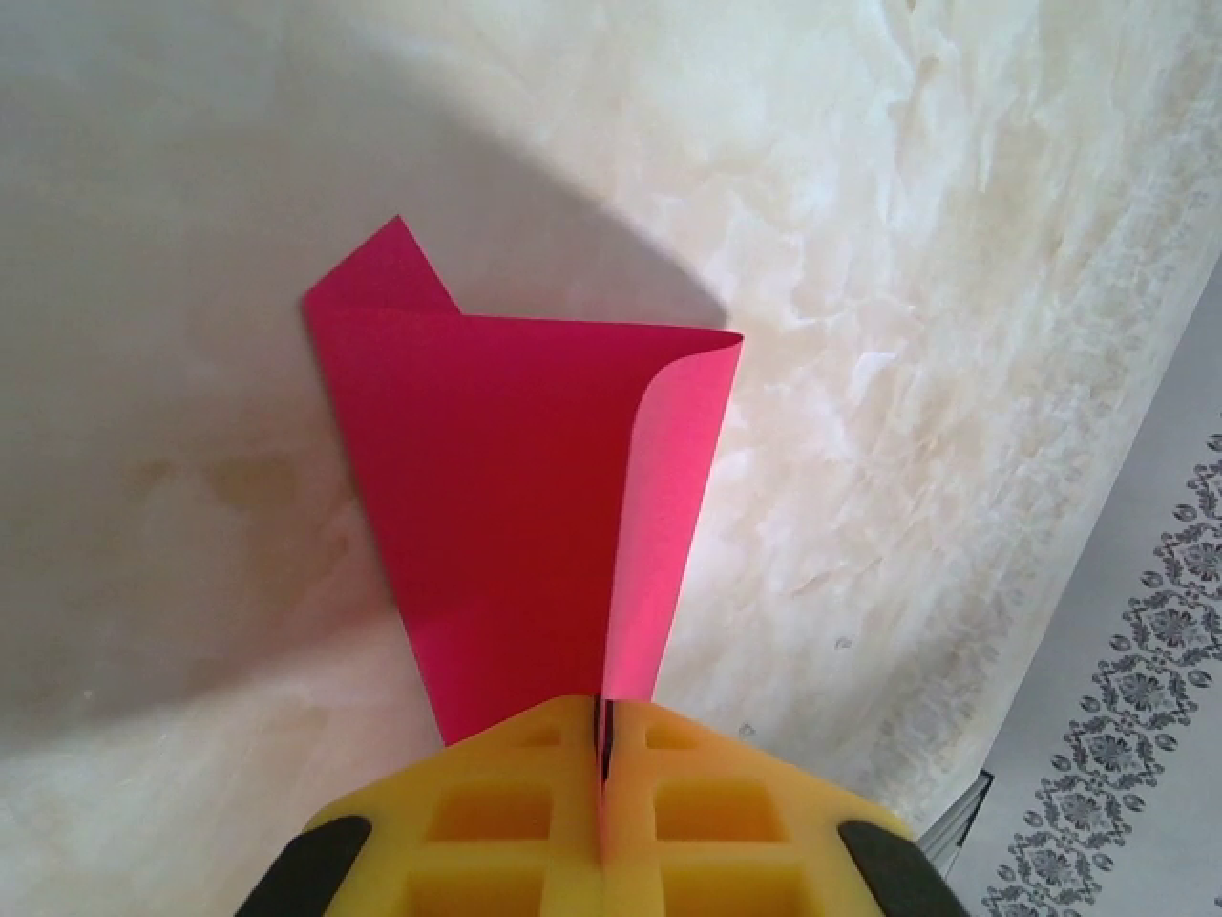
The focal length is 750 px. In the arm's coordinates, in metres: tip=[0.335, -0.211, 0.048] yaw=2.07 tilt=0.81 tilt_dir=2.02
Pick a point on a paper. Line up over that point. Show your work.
Paper: at (472, 511)
Where the gripper would land: (494, 654)
Gap right in the image ≈ 0.000 m
Gap up in the image ≈ 0.024 m
Image right, in the arm's axes = (cos(yaw), sin(yaw)) = (cos(2.07), sin(2.07)) = (-0.479, 0.878)
Image up, in the arm's axes = (-sin(yaw), cos(yaw)) = (-0.878, -0.479)
Move = gap right · image right + gap up · image up = 0.000 · (-0.479, 0.878) + 0.024 · (-0.878, -0.479) = (-0.021, -0.011) m
Goal = tip + move = (0.335, -0.211) + (-0.021, -0.011) = (0.314, -0.222) m
Length of the move = √((-0.021)² + (-0.011)²) = 0.024 m
Lined up before the move (within 0.02 m)? 0.024 ≥ 0.02, so no
